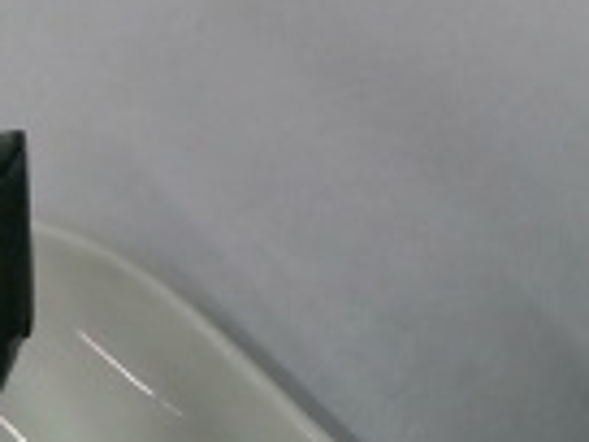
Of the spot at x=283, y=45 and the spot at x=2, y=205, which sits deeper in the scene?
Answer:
The spot at x=283, y=45 lies farther out.
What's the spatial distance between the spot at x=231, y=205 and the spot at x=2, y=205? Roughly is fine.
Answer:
53 mm
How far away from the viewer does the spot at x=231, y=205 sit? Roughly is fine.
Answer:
It's about 134 mm away.
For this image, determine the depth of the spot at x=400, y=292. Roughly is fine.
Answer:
It's roughly 127 mm from the lens.
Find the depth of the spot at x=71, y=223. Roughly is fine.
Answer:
134 mm.
